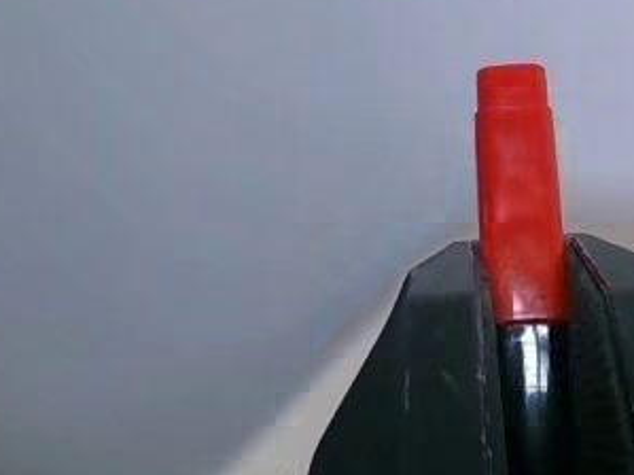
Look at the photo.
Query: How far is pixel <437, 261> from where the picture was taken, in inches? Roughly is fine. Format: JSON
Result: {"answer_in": 3}
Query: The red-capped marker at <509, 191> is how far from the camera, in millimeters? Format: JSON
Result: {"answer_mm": 98}
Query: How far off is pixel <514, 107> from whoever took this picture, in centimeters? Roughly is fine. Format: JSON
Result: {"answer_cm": 10}
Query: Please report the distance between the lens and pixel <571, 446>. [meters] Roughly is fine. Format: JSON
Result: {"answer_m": 0.08}
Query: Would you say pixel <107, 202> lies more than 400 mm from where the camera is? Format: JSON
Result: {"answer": true}
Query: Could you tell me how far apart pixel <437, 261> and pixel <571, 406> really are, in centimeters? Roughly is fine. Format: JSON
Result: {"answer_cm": 2}
